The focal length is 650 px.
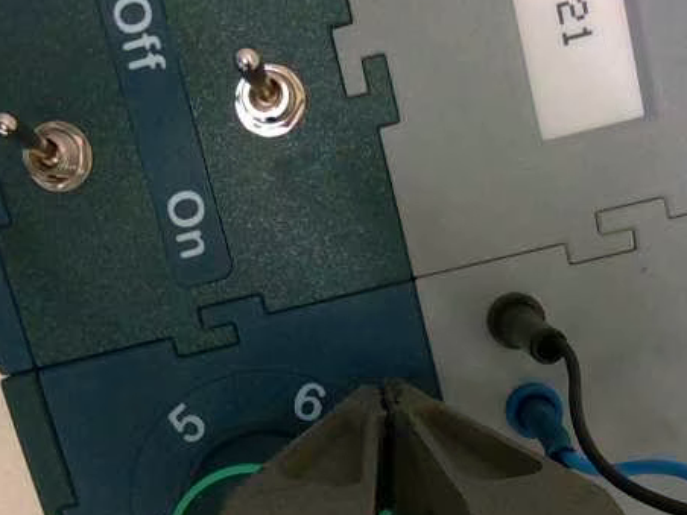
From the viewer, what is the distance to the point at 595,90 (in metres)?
0.153

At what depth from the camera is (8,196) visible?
0.161m

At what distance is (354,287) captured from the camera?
159 millimetres

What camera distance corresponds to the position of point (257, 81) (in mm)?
140

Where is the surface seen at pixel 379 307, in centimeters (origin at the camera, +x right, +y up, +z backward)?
(0.9, -1.3, -15.9)

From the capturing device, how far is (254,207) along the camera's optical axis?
0.519 ft

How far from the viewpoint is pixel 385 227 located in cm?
15.7

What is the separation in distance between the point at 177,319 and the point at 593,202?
10.6 cm

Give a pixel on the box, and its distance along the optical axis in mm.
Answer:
(677,139), 152 mm

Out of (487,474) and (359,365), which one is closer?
(487,474)

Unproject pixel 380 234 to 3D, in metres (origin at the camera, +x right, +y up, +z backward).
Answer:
(0.009, 0.005, -0.158)

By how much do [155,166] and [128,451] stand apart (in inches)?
2.90

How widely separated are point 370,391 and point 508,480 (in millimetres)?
48

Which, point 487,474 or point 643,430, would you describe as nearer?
point 487,474

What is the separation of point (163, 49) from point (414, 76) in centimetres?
6.0

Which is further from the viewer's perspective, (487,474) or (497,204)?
(497,204)

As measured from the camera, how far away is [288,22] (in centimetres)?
15.4

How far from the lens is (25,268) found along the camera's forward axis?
16.3 centimetres
